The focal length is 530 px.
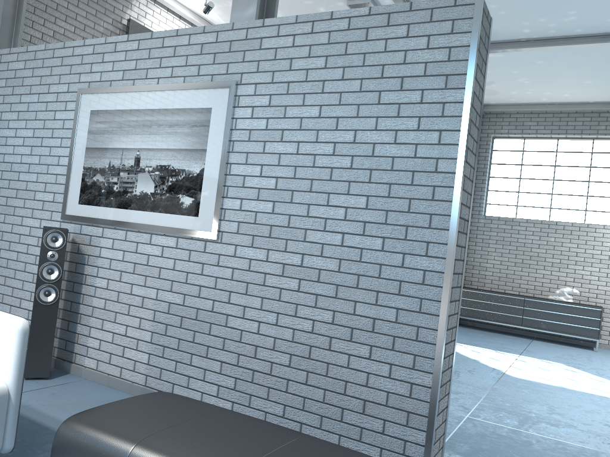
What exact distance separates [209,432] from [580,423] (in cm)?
330

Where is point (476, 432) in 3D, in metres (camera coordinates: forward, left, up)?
(3.62, -1.18, -1.40)

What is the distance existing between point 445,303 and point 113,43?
303cm

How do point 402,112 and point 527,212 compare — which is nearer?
point 402,112

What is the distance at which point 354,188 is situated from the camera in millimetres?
2899

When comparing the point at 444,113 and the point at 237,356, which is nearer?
the point at 444,113

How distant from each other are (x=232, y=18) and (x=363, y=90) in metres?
1.12

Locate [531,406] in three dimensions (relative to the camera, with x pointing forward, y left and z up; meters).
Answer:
(4.48, -1.92, -1.51)

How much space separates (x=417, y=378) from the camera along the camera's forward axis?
2655mm

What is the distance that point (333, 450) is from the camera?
82.7 inches

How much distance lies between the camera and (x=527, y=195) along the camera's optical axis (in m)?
9.47

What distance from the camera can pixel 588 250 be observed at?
878 cm

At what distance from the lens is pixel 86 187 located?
3.90 metres

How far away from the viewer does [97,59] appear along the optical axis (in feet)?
13.1

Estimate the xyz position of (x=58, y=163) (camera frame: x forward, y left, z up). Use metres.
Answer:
(4.10, 1.91, 0.50)

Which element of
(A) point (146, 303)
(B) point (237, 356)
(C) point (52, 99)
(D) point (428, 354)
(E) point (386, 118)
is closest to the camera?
(D) point (428, 354)

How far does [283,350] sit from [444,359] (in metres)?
0.90

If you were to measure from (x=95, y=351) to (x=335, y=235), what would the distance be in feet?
6.65

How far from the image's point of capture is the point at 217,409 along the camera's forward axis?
2434 millimetres

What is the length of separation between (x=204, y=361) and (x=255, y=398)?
16.8 inches

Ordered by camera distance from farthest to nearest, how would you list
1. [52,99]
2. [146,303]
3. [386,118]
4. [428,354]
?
1. [52,99]
2. [146,303]
3. [386,118]
4. [428,354]

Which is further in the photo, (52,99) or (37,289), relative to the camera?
(52,99)

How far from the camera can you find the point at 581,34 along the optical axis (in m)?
6.30
